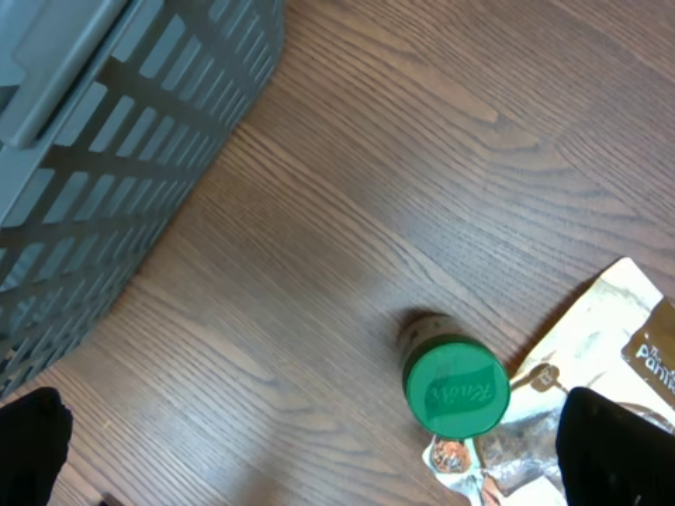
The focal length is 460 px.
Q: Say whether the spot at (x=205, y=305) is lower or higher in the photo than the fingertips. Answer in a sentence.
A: The spot at (x=205, y=305) is higher in the photo.
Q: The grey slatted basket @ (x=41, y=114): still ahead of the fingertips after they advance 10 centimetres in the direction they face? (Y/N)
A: N
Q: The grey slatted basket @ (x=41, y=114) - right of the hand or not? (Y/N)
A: N
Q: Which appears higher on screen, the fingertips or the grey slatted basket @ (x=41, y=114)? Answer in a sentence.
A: The grey slatted basket @ (x=41, y=114) is higher in the frame.
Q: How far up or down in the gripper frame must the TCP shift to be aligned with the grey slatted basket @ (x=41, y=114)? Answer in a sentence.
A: I'd say 5 centimetres up.
